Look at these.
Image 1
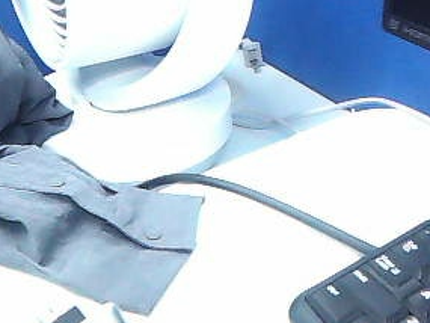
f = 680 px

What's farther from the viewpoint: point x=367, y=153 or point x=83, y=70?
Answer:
point x=83, y=70
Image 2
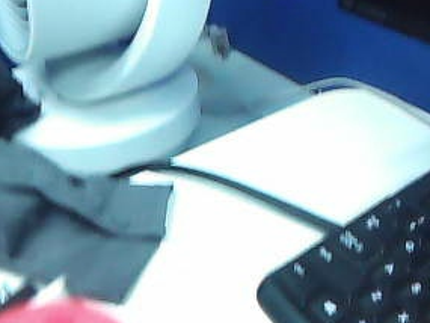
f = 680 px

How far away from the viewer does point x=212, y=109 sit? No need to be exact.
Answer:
0.68 metres
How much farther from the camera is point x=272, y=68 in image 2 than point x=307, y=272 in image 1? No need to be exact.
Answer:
0.31 metres
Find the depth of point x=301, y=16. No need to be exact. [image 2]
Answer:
0.68 metres
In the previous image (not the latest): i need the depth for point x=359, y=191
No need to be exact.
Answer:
0.51 metres
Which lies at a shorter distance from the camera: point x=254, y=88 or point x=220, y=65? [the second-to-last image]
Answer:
point x=220, y=65
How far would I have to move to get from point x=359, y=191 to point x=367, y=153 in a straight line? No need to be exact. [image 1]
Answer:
0.05 metres
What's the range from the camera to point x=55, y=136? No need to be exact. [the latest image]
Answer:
0.56 metres
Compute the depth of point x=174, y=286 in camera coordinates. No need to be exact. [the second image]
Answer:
0.42 metres
